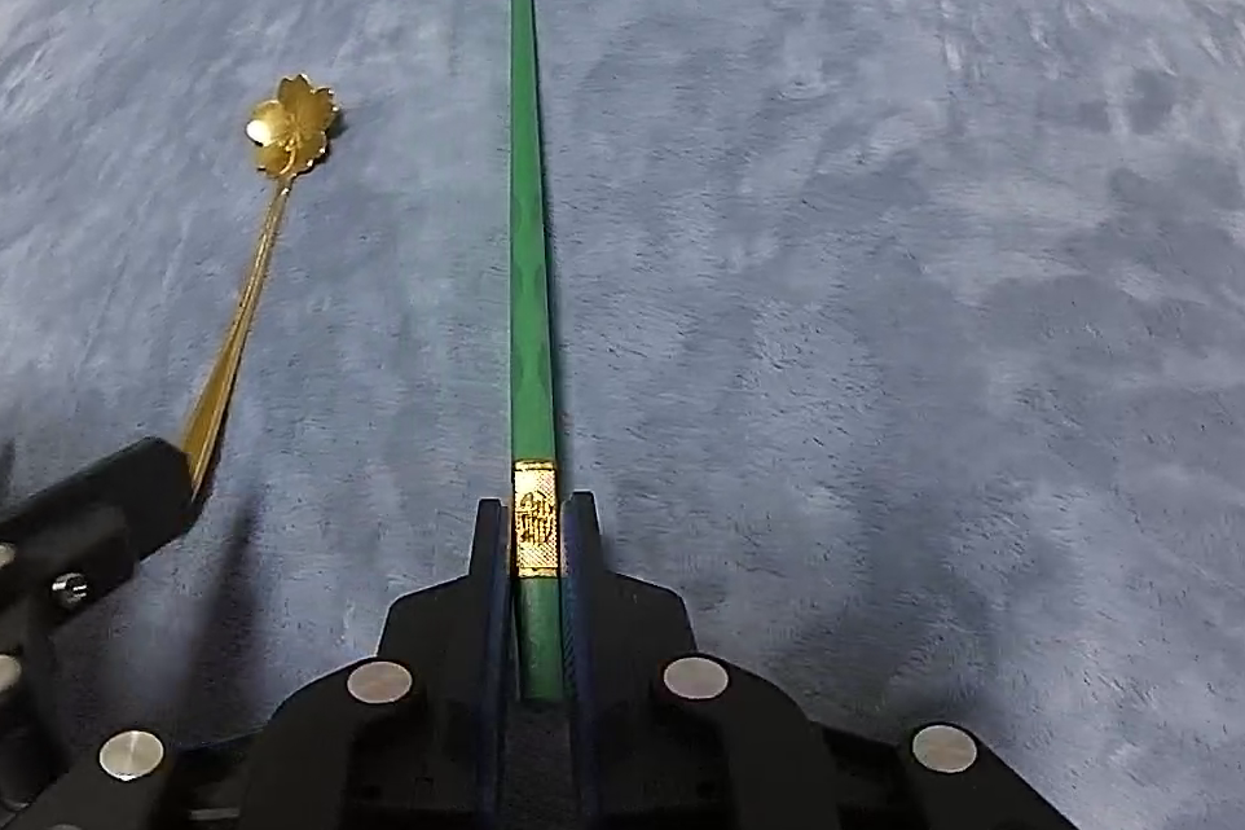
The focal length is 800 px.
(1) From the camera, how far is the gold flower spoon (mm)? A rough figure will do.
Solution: about 194 millimetres
